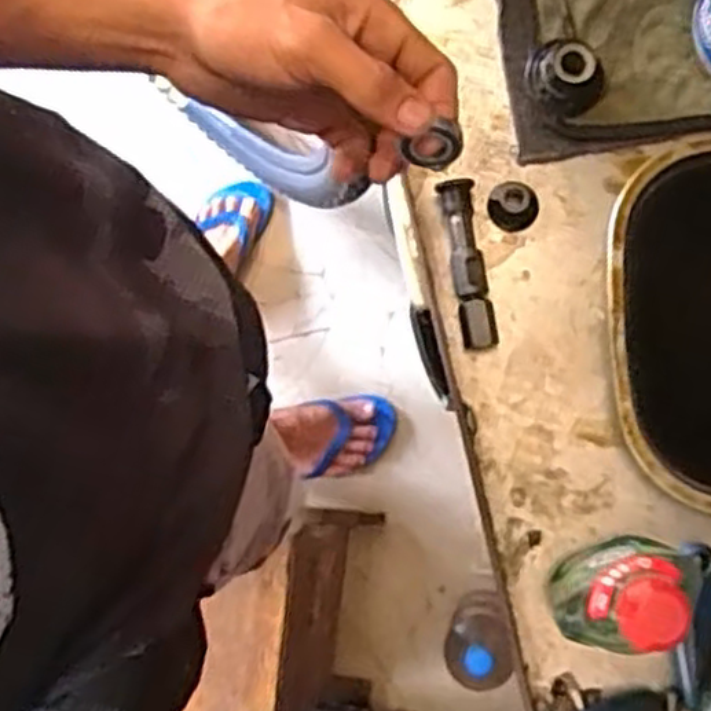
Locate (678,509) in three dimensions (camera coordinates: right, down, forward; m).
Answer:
(0.191, 0.090, 0.555)

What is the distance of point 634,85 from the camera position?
588mm

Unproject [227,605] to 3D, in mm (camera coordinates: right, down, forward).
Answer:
(-122, 247, 1013)

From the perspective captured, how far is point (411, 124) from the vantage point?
1.347 ft

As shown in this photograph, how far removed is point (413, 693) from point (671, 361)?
24.67 inches

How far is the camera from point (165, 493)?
0.542m

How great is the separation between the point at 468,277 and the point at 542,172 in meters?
0.087

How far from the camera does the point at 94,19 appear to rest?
1.400 ft

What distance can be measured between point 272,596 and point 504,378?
1.723 ft

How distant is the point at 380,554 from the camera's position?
1.429 m

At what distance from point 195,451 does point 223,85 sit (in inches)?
8.40

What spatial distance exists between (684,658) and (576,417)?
0.474ft

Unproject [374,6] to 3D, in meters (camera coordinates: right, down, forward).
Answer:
(0.010, -0.159, 0.426)

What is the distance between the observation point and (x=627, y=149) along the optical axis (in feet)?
1.925

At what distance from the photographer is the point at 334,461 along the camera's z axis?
1.404m

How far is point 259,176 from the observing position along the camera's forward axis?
1.440m

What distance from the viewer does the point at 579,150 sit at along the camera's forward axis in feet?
1.934
